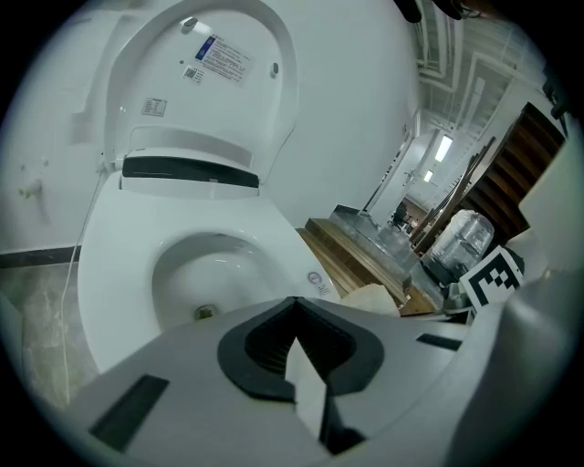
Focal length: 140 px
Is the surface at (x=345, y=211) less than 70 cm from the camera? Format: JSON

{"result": false}

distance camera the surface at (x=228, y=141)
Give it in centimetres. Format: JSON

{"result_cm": 30.1}

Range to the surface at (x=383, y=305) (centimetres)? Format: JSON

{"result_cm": 15.4}

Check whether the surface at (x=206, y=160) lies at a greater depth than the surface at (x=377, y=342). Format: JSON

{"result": true}

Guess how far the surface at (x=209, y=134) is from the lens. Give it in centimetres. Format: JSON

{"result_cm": 25.9}

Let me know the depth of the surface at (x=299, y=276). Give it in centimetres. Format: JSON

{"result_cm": 24.3}

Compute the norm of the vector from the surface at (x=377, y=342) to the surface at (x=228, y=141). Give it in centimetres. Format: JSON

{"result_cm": 43.6}

